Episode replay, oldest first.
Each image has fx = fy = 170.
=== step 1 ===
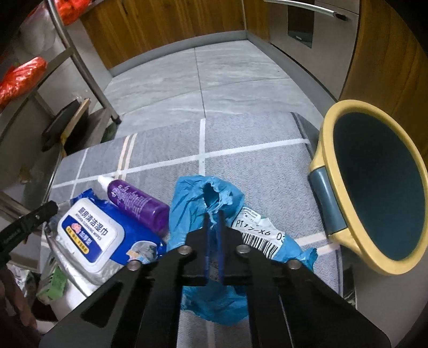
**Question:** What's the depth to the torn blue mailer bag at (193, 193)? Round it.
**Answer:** 13 cm

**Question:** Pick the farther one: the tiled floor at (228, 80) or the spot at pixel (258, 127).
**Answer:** The tiled floor at (228, 80)

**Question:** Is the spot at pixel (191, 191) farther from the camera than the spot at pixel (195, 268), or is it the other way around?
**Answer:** The spot at pixel (191, 191)

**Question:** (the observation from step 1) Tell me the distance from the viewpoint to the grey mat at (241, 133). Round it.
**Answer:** 21 cm

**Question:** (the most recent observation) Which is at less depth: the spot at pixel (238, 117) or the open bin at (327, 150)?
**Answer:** The open bin at (327, 150)

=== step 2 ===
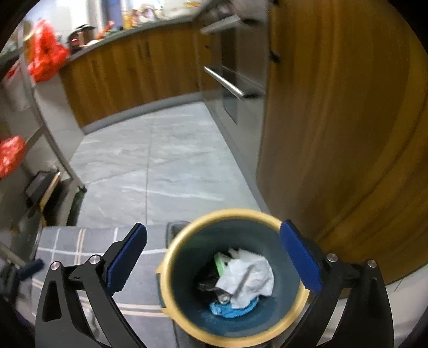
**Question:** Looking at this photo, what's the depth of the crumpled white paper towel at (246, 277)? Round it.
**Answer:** 34 cm

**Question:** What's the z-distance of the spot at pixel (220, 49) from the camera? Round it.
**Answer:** 55 cm

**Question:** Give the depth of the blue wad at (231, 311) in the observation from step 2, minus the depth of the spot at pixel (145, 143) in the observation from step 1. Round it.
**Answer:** 10 cm

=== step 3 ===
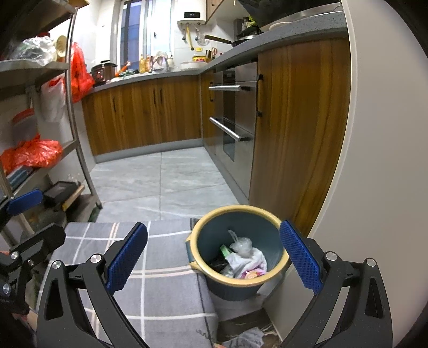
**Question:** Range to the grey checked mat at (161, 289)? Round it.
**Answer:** 30 cm

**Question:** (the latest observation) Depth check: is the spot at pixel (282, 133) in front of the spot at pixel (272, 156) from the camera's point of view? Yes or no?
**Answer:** Yes

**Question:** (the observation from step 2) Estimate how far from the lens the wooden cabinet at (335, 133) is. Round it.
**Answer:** 19 cm

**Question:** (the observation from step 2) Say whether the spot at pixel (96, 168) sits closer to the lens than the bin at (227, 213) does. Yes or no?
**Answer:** No

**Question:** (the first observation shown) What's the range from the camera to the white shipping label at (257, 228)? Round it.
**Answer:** 12 cm

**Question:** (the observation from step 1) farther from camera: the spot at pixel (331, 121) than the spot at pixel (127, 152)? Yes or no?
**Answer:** No

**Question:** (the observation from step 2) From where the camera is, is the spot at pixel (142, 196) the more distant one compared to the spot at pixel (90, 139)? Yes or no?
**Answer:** No

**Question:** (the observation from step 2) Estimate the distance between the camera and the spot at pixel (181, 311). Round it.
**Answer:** 19 cm

